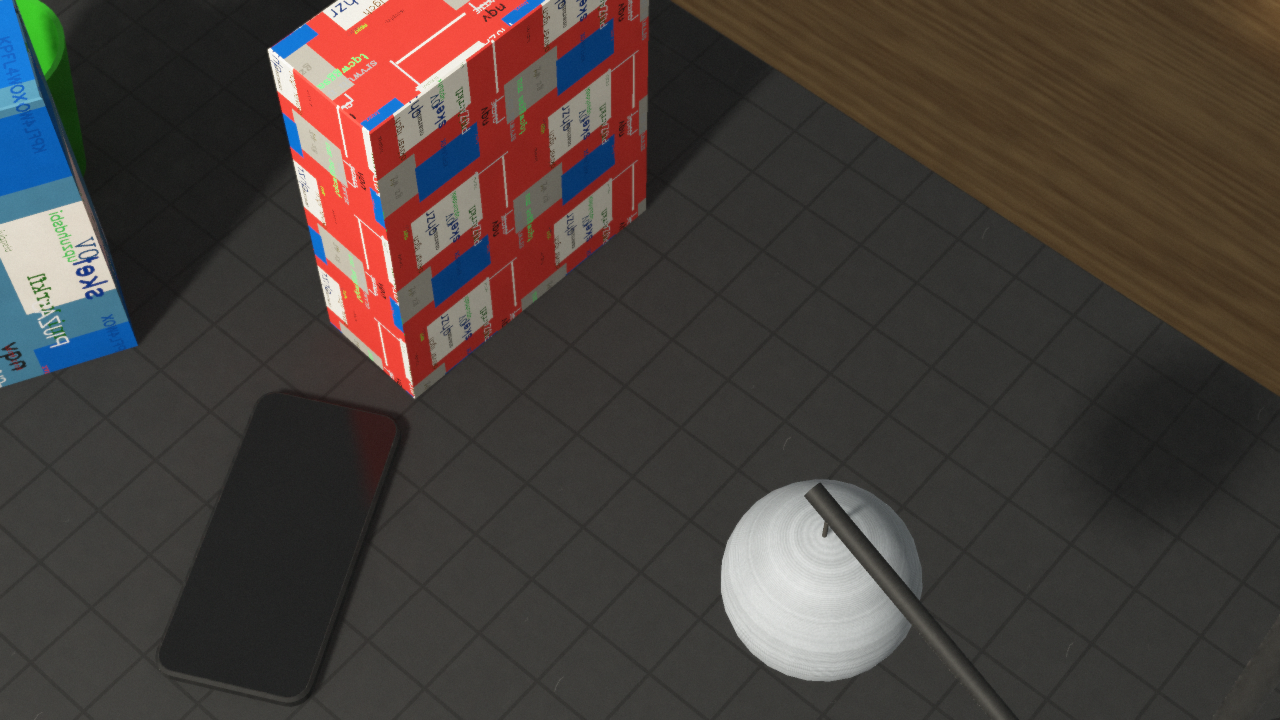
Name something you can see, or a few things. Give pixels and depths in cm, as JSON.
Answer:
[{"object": "box", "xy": [460, 160], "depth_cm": 88.0}]

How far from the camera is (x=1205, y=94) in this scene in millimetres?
2186

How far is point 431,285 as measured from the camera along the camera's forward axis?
36.65 inches

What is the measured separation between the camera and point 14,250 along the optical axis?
2.997ft

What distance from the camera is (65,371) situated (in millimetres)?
999

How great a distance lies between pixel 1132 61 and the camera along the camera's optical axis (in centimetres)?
221.0

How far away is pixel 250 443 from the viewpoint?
96.9cm

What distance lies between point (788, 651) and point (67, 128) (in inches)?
21.36

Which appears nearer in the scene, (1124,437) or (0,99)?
(0,99)

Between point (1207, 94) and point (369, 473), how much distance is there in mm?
1474

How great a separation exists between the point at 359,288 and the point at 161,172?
18.1cm

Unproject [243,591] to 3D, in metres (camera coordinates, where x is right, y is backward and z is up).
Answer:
(-0.182, -0.928, -0.106)

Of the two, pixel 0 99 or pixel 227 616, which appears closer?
pixel 0 99

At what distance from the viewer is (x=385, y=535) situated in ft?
3.125

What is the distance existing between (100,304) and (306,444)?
0.120 meters

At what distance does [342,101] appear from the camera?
0.821m

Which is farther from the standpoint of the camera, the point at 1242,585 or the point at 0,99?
the point at 1242,585

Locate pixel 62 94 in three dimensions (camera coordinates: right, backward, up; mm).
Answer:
(-285, -995, 131)
